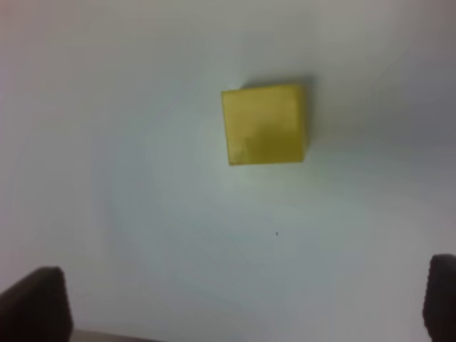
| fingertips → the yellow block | 0.132 m |
